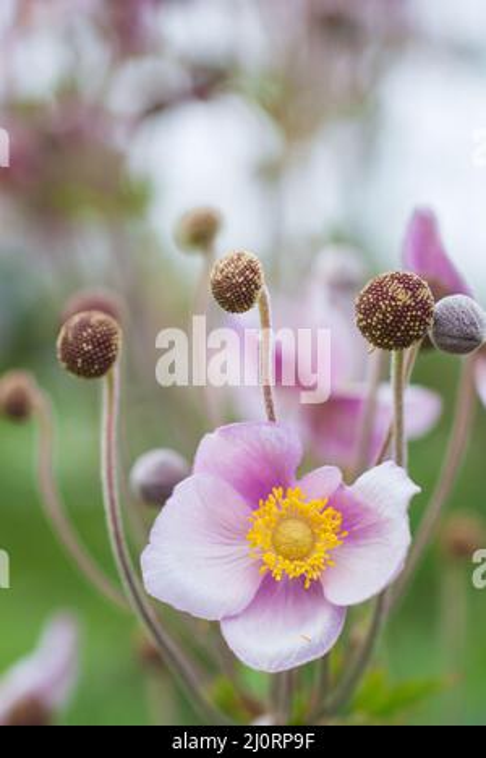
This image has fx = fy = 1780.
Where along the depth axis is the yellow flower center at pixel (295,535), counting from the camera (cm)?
About 36.6cm.
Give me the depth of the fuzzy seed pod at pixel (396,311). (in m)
About 0.335m.
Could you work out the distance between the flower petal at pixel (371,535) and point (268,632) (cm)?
About 2.8cm.
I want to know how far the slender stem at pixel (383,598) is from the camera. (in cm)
About 36.2cm.
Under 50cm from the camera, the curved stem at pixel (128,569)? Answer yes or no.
Yes.
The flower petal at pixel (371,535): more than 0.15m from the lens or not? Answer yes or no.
Yes.
